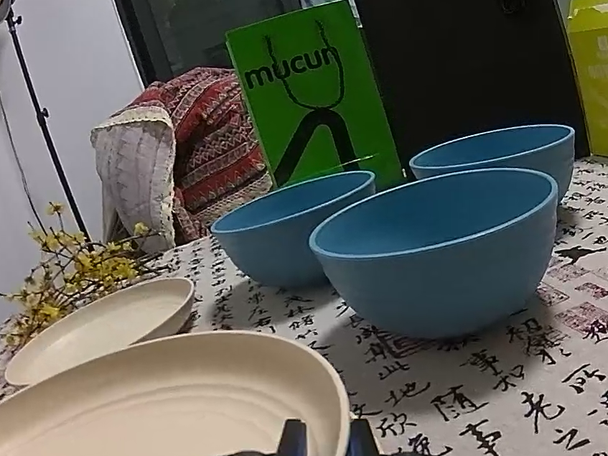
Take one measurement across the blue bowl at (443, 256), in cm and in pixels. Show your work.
Real size ≈ 12.4 cm
Edges: (333, 284), (554, 229)
Apparent size = sqrt((554 - 333)^2 + (284 - 229)^2) = 228 px
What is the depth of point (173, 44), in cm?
193.9
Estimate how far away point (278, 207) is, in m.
0.53
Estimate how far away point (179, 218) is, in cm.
107.4
